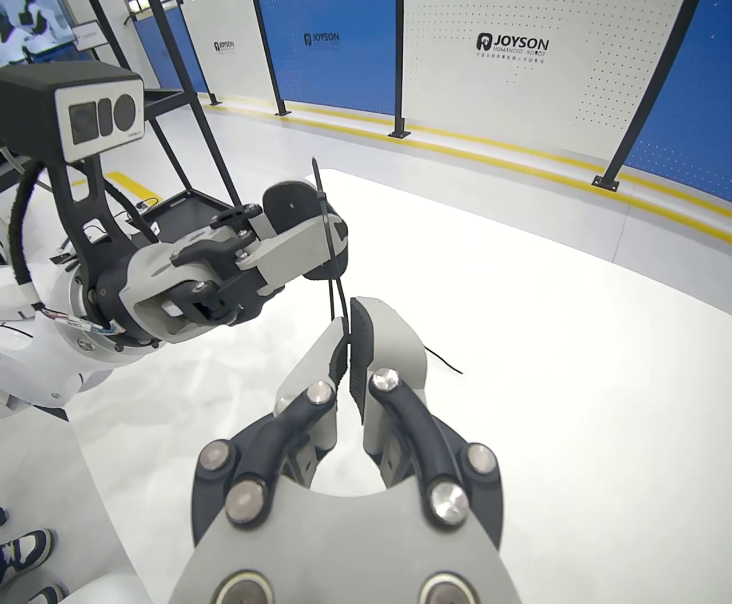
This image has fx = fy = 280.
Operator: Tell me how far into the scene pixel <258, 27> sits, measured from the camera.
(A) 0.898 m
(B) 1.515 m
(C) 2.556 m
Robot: C
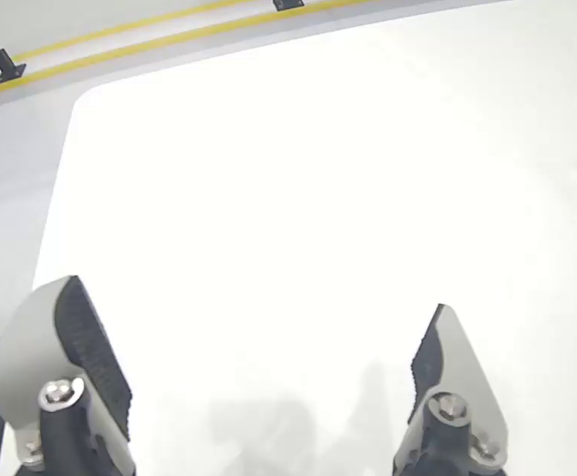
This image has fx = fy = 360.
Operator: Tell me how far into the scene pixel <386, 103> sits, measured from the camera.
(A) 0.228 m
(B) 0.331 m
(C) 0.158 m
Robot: B
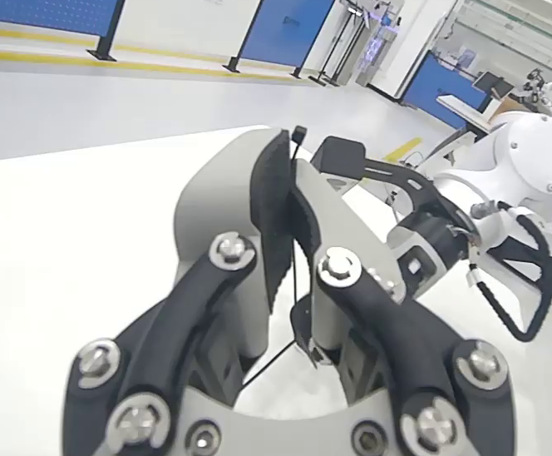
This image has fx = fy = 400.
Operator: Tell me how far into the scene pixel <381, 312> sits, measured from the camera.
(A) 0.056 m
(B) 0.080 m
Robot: B
